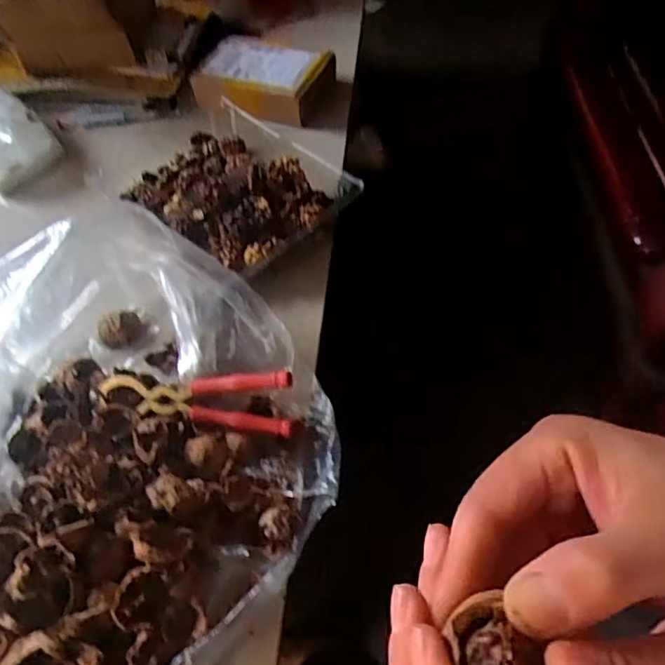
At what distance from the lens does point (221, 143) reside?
1.934 feet

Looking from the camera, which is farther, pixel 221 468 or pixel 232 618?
pixel 221 468

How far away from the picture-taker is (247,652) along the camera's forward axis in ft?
1.177

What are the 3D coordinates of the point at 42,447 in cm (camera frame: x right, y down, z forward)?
(-21.6, 8.6, 42.0)

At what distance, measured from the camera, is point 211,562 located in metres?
0.365

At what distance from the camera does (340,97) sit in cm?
69.4

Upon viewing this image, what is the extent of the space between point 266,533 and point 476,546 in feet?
0.728

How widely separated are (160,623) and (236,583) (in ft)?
0.163

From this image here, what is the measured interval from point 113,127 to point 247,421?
43.1 centimetres

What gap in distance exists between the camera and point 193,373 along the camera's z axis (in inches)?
17.19

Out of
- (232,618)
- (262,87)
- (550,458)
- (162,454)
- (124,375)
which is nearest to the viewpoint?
(550,458)

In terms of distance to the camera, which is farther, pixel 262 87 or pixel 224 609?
pixel 262 87

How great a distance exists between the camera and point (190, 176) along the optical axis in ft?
1.849

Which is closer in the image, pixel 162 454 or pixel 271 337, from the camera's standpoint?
pixel 162 454

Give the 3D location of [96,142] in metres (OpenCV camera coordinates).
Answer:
(-0.276, -0.223, 0.658)

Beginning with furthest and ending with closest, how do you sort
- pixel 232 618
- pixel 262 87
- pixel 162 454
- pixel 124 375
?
pixel 262 87
pixel 124 375
pixel 162 454
pixel 232 618

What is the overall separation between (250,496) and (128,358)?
183 millimetres

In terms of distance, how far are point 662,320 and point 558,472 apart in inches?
22.51

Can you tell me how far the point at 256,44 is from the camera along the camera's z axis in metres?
0.660

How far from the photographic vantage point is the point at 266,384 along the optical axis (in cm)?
41.6

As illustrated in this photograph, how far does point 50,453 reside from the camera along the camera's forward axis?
0.414m

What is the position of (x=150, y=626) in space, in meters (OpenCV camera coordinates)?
(-0.107, 0.173, 0.332)

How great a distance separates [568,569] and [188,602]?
262 millimetres
